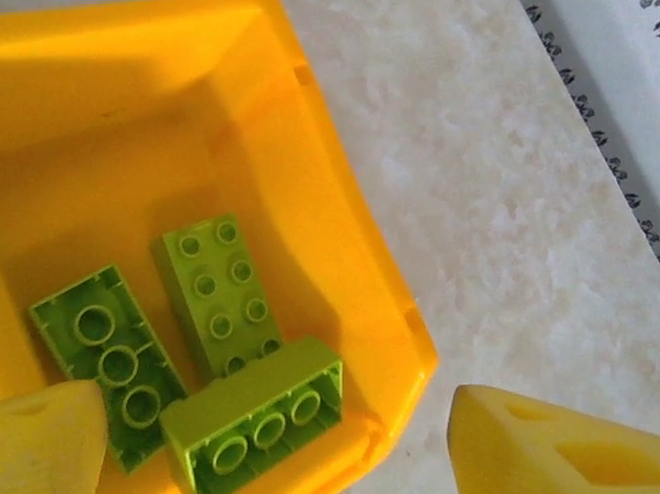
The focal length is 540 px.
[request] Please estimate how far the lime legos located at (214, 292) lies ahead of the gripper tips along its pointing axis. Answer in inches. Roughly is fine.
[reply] 4 in along the approach axis.
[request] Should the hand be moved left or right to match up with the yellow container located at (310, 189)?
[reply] Going by the photo, right.
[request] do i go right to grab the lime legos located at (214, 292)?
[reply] Nope
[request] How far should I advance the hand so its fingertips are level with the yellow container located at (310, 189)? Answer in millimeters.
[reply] Something like 102 mm.
